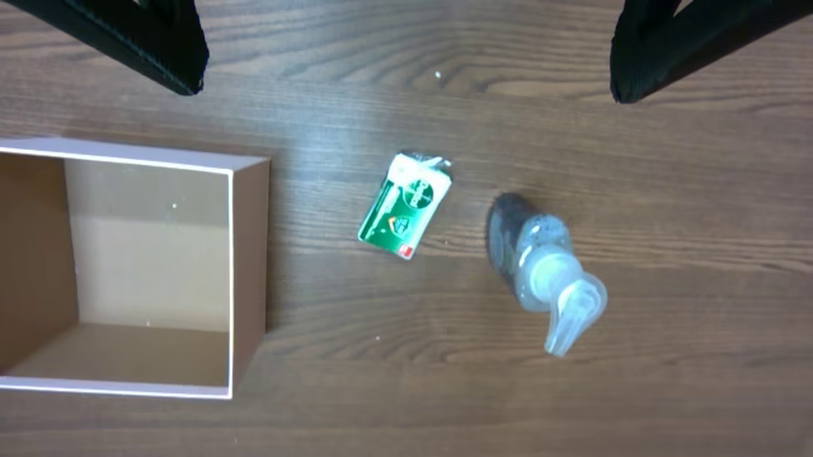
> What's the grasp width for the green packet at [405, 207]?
It's about 5.5cm across.
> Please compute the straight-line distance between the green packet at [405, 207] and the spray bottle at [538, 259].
approx 12.8cm
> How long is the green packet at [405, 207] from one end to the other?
9.4cm, roughly.
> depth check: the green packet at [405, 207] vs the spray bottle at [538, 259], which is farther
That's the green packet.
